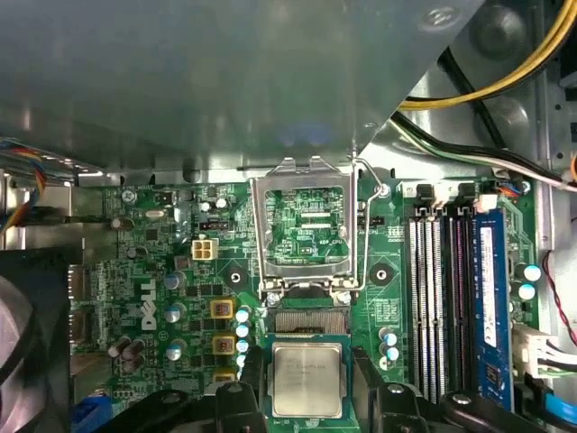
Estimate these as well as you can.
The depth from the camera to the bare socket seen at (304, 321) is 179 mm.
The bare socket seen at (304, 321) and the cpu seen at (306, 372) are 30 mm apart.
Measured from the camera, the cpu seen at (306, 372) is 152 mm away.
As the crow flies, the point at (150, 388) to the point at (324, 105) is 170 mm.
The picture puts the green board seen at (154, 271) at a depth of 188 mm.
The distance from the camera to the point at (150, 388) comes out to 187 mm.
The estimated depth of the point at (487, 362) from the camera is 166 mm.
